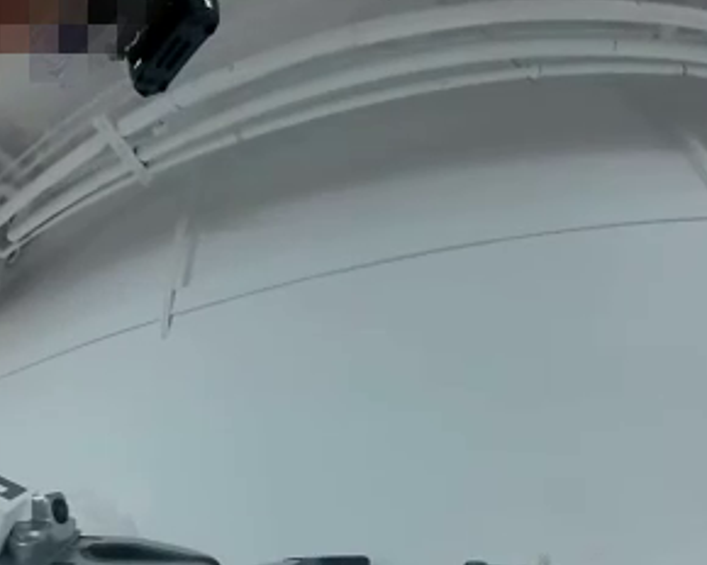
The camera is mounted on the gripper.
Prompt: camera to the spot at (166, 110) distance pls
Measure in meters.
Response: The spot at (166, 110) sits about 1.43 m away.

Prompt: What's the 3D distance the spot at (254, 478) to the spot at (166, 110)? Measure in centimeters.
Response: Somewhere around 143 cm.

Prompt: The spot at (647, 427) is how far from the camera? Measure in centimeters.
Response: I'd say 78 cm.

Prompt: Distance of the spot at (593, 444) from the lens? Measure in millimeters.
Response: Maybe 807 mm.

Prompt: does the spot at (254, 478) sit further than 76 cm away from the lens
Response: yes

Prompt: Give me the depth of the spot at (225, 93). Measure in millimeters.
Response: Roughly 1433 mm from the viewpoint.

